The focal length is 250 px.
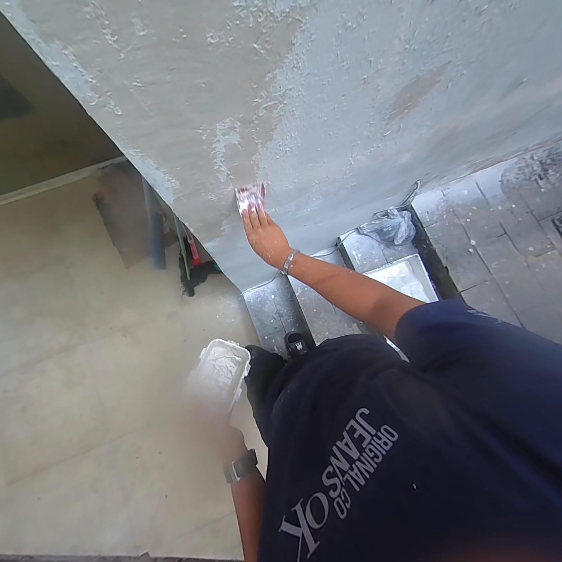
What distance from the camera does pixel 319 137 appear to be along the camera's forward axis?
51.3cm

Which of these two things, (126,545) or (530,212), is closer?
(530,212)

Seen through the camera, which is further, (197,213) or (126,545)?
(126,545)

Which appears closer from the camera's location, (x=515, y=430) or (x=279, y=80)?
(x=515, y=430)

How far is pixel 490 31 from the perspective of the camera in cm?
42.2

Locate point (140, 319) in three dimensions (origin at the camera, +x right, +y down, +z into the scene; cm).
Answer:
(-89.3, 24.4, 161.0)

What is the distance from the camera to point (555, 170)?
1141 mm

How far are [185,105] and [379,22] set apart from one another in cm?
28.4

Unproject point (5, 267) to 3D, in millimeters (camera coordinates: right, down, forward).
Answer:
(-1842, -92, 1691)

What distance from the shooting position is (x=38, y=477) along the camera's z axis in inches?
58.58

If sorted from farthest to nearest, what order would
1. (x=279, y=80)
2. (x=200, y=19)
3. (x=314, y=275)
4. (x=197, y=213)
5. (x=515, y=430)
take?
(x=197, y=213) > (x=314, y=275) > (x=279, y=80) > (x=200, y=19) > (x=515, y=430)

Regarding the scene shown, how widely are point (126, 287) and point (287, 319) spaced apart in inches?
42.26

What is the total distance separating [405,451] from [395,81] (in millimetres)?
560

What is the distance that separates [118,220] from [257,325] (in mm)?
1399

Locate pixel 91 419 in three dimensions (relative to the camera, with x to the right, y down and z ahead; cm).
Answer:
(-115.0, 84.2, 153.4)

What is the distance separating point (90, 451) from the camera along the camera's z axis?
1.514 m

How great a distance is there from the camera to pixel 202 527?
4.792ft

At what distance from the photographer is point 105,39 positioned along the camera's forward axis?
9.81 inches

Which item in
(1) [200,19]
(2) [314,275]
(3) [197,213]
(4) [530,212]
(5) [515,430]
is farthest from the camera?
(4) [530,212]

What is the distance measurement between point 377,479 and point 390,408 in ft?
0.201

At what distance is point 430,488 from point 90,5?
489mm

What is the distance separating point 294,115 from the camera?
43.5cm

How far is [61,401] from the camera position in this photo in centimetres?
155.5
